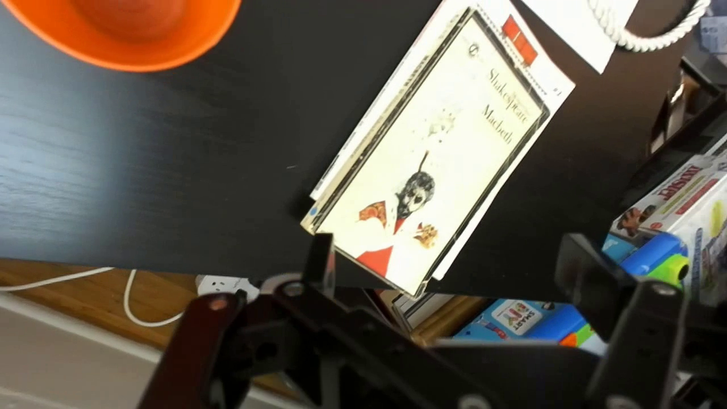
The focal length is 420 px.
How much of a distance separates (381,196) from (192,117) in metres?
0.13

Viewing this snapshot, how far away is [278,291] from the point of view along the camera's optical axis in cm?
11.4

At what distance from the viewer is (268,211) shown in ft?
0.88

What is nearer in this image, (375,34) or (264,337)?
(264,337)

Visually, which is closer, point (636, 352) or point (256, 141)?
point (636, 352)

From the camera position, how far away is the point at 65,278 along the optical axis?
65.0 centimetres

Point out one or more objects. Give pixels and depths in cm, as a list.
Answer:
- cream Macbeth book (437, 154): 30.1 cm

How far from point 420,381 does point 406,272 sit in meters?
0.25

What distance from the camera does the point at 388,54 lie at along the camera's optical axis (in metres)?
0.28

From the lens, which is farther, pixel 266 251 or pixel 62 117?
pixel 266 251

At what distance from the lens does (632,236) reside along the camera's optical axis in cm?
63.1

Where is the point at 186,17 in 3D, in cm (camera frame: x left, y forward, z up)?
(9.1, 21.1, 9.5)

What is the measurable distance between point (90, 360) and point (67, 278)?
0.13 meters

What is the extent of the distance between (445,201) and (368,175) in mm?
68

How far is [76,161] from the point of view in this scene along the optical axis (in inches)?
8.49

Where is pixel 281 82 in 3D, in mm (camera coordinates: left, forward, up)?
(51, 250, 74)

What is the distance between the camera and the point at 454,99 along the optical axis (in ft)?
0.97

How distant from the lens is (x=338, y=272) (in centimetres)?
30.4
